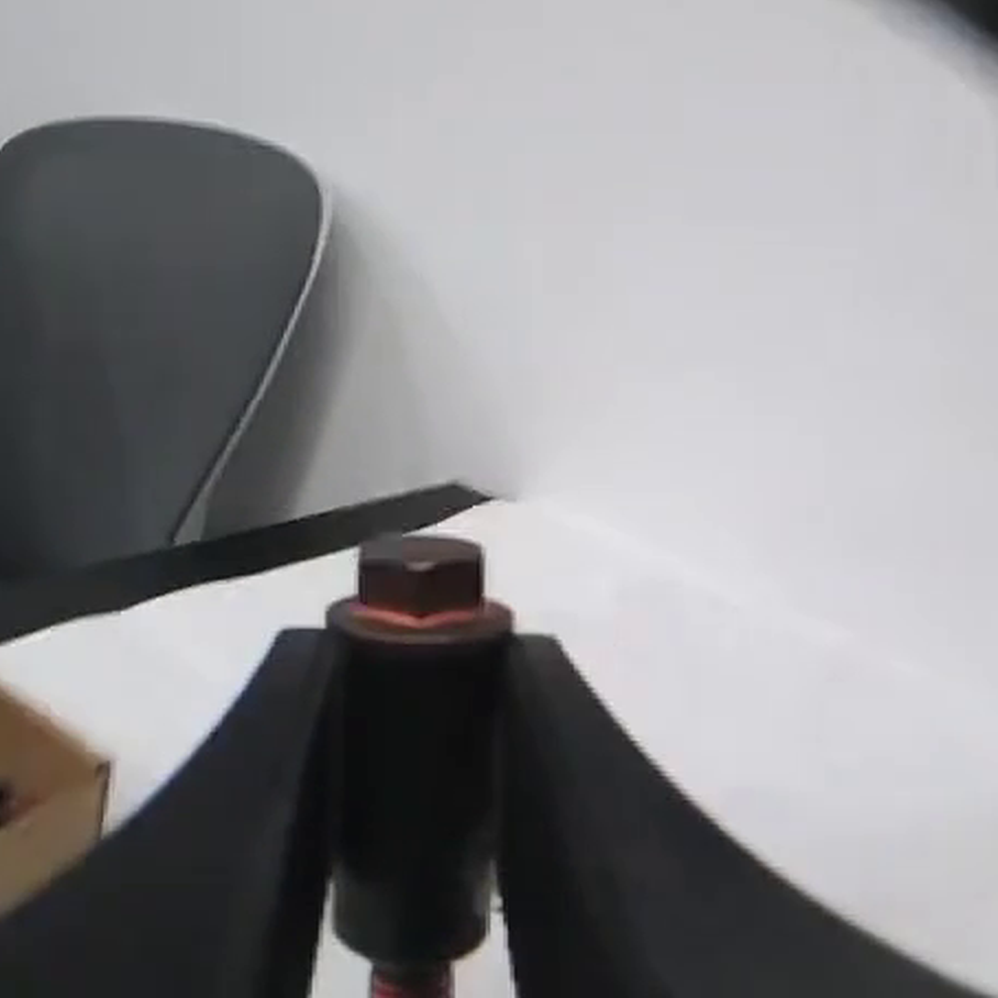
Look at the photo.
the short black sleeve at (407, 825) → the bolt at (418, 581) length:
0.024 meters
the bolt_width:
0.013 meters
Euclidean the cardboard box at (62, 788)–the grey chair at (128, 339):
0.632 meters
